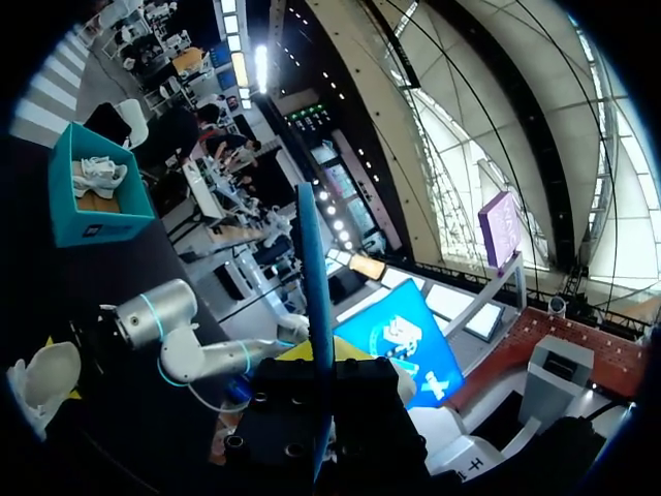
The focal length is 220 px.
The point at (256, 132) and the point at (464, 350): which one is nearer to the camera? Tell me briefly.
Answer:
The closer one is the point at (464, 350).
What's the distance from my viewpoint to the point at (459, 409) in centimeters? Tell me briefly.
Answer:
142 centimetres from the camera.
How far back from the lens is the point at (446, 149) in centimeters? Tell me briefly.
Answer:
About 440 centimetres from the camera.
At what distance from the camera does the point at (468, 147) appear in centimeters? Tell me briefly.
Answer:
The depth is 389 centimetres.
how far away is the point at (459, 172) from the camera in this shot
I need it in centimeters. Tell me briefly.
Answer:
Roughly 444 centimetres.
